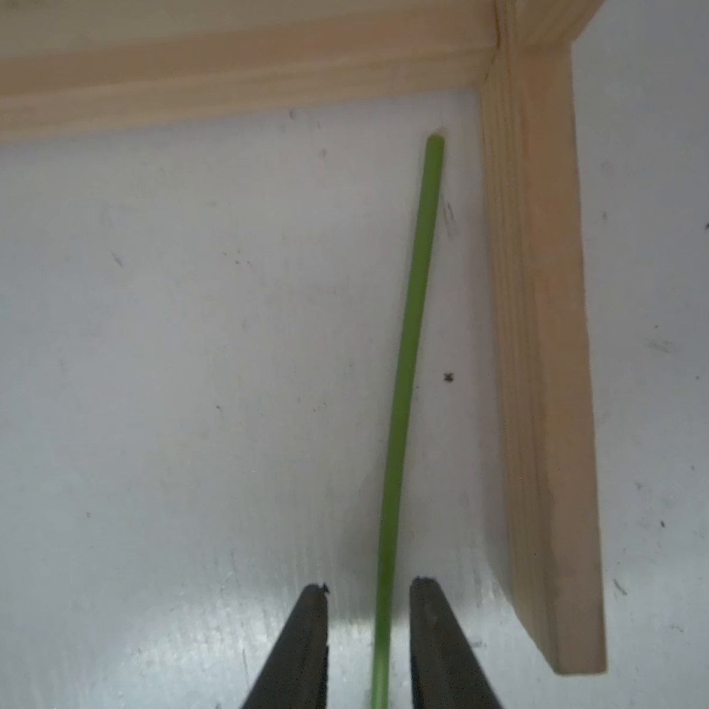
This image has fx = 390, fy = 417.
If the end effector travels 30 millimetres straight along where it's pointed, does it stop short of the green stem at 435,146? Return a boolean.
true

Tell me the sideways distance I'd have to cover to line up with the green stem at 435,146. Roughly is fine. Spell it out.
right: twenty-three millimetres

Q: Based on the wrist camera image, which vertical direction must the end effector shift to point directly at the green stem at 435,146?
up

